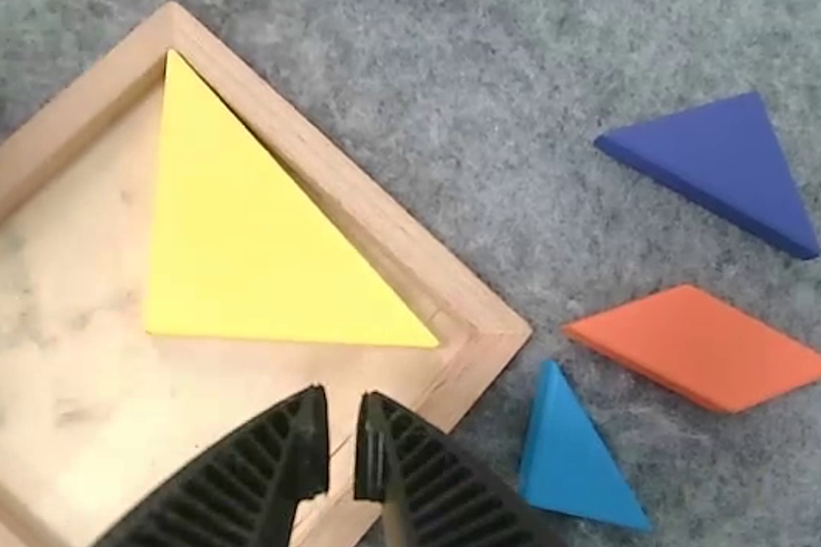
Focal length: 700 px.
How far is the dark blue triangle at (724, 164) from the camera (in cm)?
19.2
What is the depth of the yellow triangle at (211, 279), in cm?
16.2
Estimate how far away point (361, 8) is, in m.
0.189
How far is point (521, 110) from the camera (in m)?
0.190
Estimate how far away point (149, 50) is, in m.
0.169
